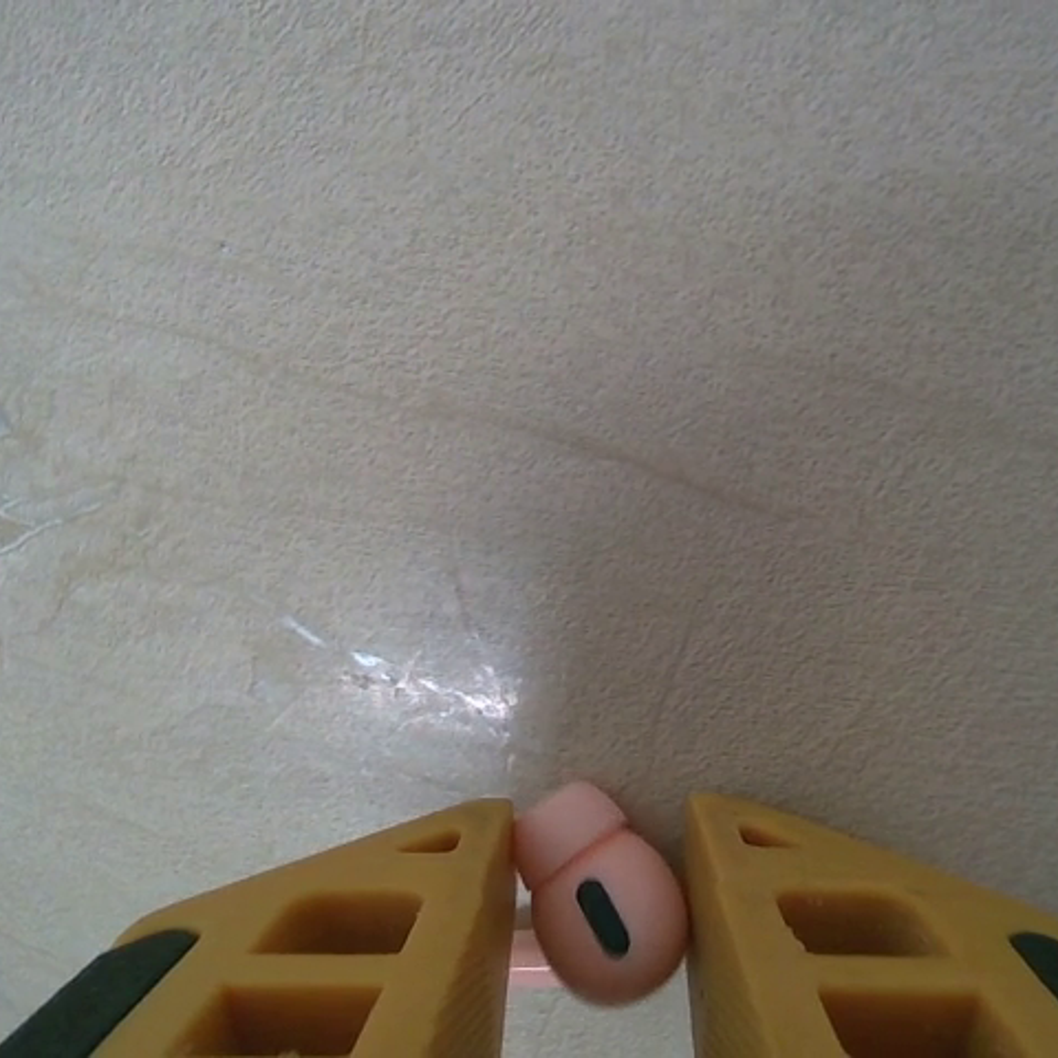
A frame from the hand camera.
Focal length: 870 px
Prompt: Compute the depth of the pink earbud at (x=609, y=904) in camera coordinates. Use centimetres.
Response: Approximately 8 centimetres.

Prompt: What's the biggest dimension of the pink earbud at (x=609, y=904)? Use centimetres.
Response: I make the pink earbud at (x=609, y=904) about 2 centimetres.

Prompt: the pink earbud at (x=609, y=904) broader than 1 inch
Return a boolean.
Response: False

